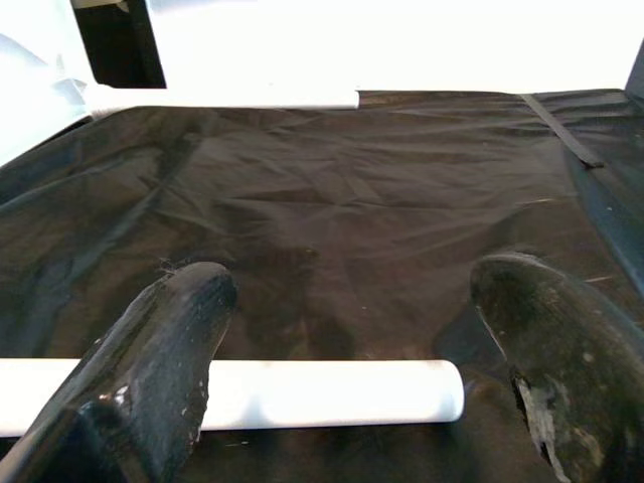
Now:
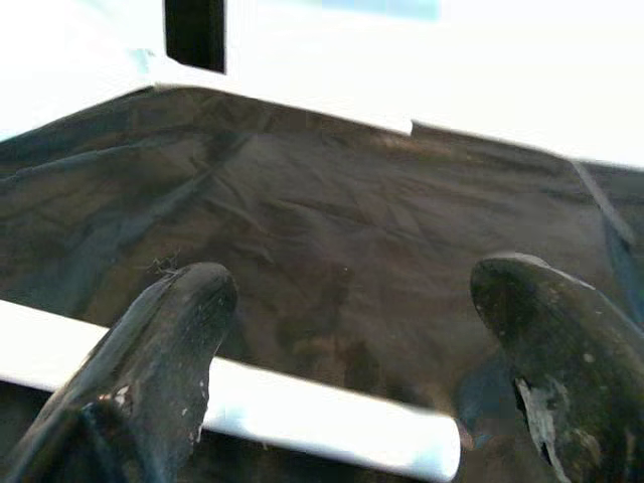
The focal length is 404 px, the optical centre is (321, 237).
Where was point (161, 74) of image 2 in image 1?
[97, 103]
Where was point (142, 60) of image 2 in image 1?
[72, 91]
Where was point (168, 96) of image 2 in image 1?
[108, 122]
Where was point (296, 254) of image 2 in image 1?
[257, 247]
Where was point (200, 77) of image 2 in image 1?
[138, 97]
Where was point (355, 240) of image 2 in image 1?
[315, 221]
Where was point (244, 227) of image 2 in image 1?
[201, 234]
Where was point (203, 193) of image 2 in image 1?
[156, 208]
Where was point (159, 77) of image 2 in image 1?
[95, 106]
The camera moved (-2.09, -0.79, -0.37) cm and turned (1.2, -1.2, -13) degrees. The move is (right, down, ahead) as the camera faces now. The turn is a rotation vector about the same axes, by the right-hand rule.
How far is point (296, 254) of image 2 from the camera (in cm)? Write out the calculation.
Same point in image 1: (257, 247)
Lens distortion: small
Without the rotation = (257, 247) rotated by (-1.2, 1.2, 13) degrees = (264, 242)
Shift in x = 264 − 296 = -32 px
Pixels from centre = 264 − 321 = -57 px
Depth = (focal length × move right − pixels from centre × move ahead) / shift = (404 × (-2.09) − (-57) × (-0.37)) / (-32) = (-844.36 − 21.09) / (-32) = -865.45 / (-32) = 27.0 cm
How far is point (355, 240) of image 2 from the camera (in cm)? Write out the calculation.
Same point in image 1: (315, 221)
Lens distortion: small
Without the rotation = (315, 221) rotated by (-1.2, 1.2, 13) degrees = (326, 229)
Shift in x = 326 − 355 = -29 px
Pixels from centre = 326 − 321 = 5 px
Depth = (focal length × move right − pixels from centre × move ahead) / shift = (404 × (-2.09) − 5 × (-0.37)) / (-29) = (-844.36 − (-1.85)) / (-29) = -842.51 / (-29) = 29.1 cm
